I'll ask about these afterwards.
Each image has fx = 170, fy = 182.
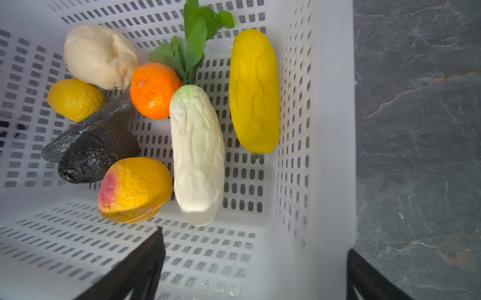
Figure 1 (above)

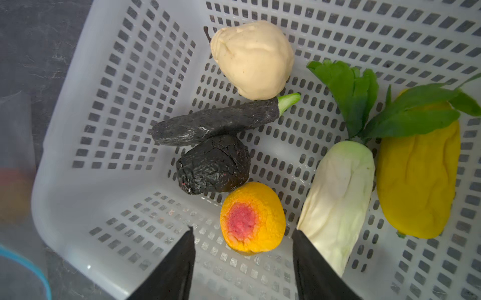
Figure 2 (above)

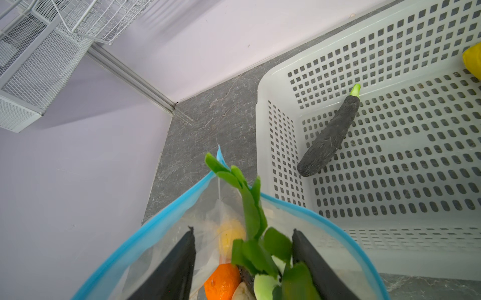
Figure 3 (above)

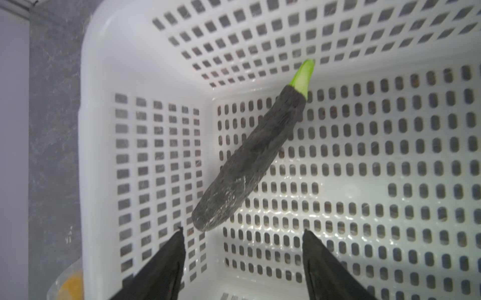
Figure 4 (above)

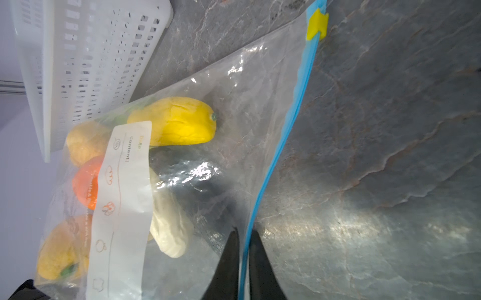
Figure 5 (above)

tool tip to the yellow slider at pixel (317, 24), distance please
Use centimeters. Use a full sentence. The yellow slider at pixel (317, 24) is located 13.1 cm from the end effector's fingertips.
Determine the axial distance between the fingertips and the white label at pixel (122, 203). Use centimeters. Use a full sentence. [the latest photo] Along the tool axis, the white label at pixel (122, 203) sits beyond the tool tip by 4.5 cm.
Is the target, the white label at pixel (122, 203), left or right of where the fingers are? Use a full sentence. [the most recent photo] In the photo, the white label at pixel (122, 203) is found to the left of the gripper.
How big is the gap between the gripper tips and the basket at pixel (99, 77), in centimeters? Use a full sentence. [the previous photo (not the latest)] The basket at pixel (99, 77) sits 13.6 cm from the gripper's fingertips.
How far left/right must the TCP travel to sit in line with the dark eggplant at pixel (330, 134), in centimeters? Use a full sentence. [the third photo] Measured left/right from the fingertips, the dark eggplant at pixel (330, 134) sits 13.8 cm to the right.
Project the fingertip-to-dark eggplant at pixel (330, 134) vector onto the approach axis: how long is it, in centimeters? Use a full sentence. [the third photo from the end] Measured along the approach axis, the fingertips are short of the dark eggplant at pixel (330, 134) by 17.6 cm.
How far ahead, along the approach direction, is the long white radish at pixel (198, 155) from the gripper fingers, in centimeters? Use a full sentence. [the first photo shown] Measured along the approach axis, the fingertips are short of the long white radish at pixel (198, 155) by 7.4 cm.
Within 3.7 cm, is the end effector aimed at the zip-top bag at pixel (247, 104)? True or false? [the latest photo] False.
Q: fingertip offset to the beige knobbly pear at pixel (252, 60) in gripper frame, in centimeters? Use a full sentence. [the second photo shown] Reaching the beige knobbly pear at pixel (252, 60) means the fingers travel 1.0 cm to the right, 8.3 cm up and 9.7 cm forward.
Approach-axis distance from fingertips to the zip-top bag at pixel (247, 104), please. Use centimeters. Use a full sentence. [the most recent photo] Along where the gripper points, the separation between its tips and the zip-top bag at pixel (247, 104) is 9.0 cm.
